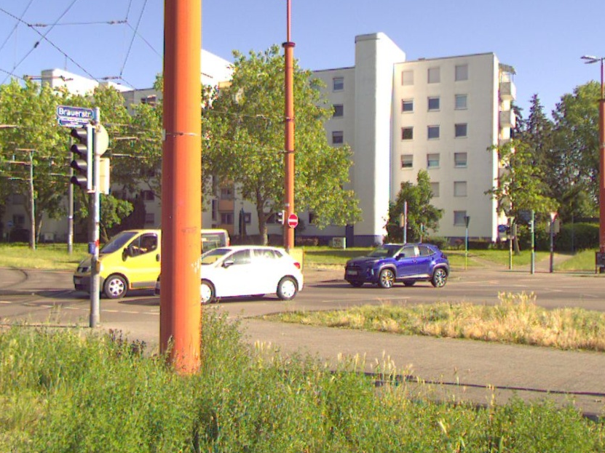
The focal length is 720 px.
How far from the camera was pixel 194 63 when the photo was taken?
7574 millimetres

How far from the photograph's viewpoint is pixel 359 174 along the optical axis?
237ft

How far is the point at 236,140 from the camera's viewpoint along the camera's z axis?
52.6 meters

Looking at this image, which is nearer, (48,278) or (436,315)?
(436,315)

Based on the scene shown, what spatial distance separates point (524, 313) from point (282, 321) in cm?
420

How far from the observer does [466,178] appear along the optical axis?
2859 inches

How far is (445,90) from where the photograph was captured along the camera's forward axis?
7346 centimetres

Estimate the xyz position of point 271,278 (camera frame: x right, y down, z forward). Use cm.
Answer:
(-85, 132, 1904)

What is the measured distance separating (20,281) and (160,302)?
18.9 meters

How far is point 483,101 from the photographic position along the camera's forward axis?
237 ft

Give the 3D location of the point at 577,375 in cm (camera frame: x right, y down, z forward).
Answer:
(301, 159, 835)

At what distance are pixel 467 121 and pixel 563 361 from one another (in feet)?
216

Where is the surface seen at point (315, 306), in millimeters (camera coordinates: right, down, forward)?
(233, 1546, 14466)

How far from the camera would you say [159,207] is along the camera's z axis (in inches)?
296

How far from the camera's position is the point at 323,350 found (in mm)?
9612

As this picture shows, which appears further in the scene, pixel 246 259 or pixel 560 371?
pixel 246 259

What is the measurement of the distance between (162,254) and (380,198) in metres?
66.0

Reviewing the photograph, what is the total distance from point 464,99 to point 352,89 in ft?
36.0

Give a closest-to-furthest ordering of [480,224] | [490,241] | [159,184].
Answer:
[159,184] < [490,241] < [480,224]

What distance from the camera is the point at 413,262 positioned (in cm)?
2624

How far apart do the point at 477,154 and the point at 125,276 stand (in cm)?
5699

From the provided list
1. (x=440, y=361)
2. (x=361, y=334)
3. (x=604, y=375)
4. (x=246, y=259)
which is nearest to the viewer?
(x=604, y=375)

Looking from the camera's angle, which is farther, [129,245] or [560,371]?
[129,245]
